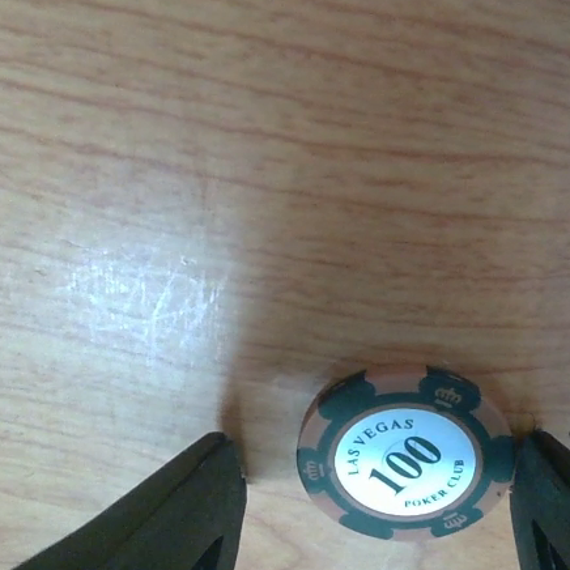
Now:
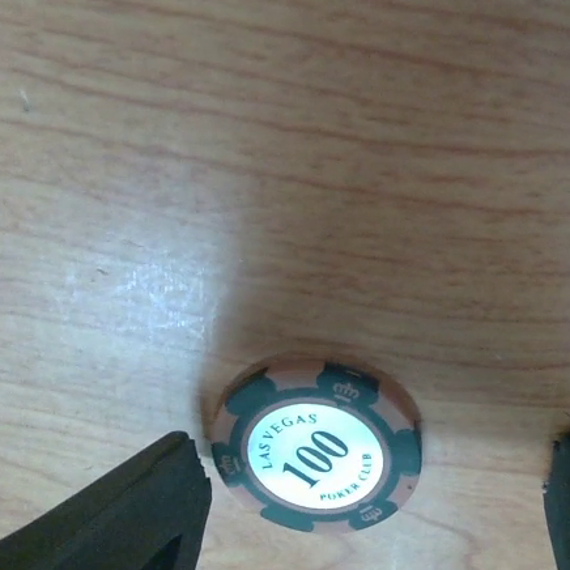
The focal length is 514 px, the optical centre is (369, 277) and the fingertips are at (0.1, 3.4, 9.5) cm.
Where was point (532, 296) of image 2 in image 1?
[479, 301]
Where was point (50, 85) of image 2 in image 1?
out of view
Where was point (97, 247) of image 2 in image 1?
[34, 248]
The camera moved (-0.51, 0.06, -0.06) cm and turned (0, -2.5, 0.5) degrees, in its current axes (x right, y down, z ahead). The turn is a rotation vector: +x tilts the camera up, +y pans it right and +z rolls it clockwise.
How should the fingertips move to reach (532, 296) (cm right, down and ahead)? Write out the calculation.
Same point in image 1: (479, 301)
Lens distortion: small
Corrected for the turn = (479, 301) rotated by (0, 2.5, -0.5) degrees = (503, 300)
Shift in x = 503 − 532 = -29 px
Pixels from centre = 503 − 369 = 134 px
Depth = (focal length × move right − pixels from centre × move ahead) ÷ shift = (514 × (-0.51) − 134 × (-0.06)) ÷ (-29) = (-262.14 − (-8.04)) ÷ (-29) = -254.1 ÷ (-29) = 8.8 cm
Right of the camera = (x − centre x) × depth ÷ focal length = (532 − 369) × 8.8 ÷ 514 = 2.8 cm
Down from the camera = (y − centre y) × depth ÷ focal length = (296 − 277) × 8.8 ÷ 514 = 0.3 cm
Offset = (right, down, depth) − fingertips = (2.8, 0.3, 8.8) − (0.1, 3.4, 9.5) = (2.7, -3.1, -0.7) cm
Would closing now pinch that exact spot? no
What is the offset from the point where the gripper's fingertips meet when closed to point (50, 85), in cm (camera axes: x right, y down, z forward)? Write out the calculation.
Same point in image 1: out of view, so can't triangulate
Depth by eye ≈ 7.5 cm
Right of the camera = (x − centre x) × depth ÷ focal length = (50 − 369) × 7.5 ÷ 514 = -4.7 cm
Down from the camera = (y − centre y) × depth ÷ focal length = (85 − 277) × 7.5 ÷ 514 = -2.8 cm
Offset = (right, down, depth) − fingertips = (-4.7, -2.8, 7.5) − (0.1, 3.4, 9.5) = (-4.8, -6.2, -2.0) cm
Would closing now pinch that exact spot? no
